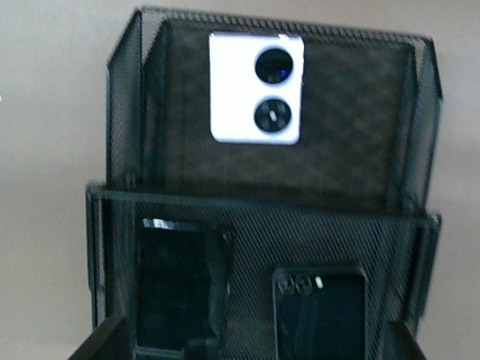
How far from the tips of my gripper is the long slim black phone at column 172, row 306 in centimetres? 29.9 cm.
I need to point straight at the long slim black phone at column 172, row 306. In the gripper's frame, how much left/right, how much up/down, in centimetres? 10.3 cm left, 10.4 cm down.
